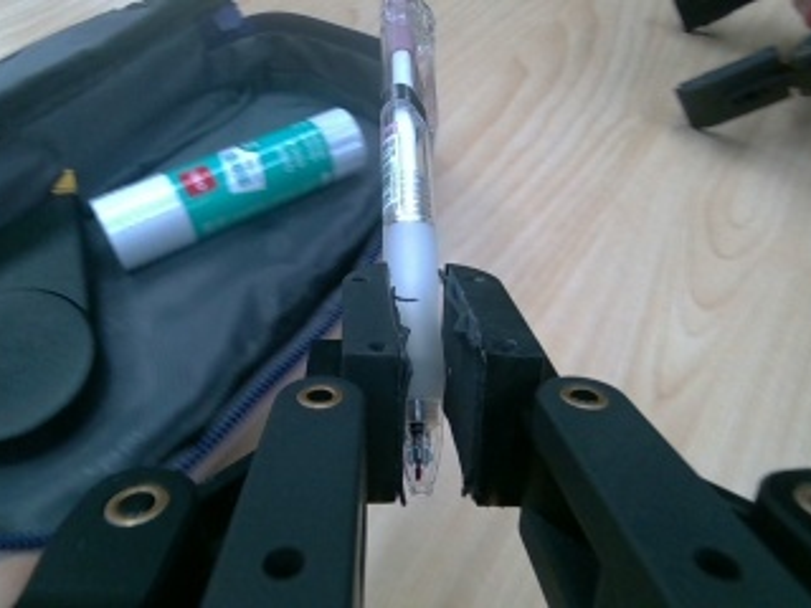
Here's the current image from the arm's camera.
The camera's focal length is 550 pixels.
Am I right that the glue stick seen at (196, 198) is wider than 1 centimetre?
Yes

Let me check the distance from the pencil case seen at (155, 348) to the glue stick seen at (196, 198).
About 5.1 centimetres

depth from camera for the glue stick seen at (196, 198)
About 18.2 centimetres

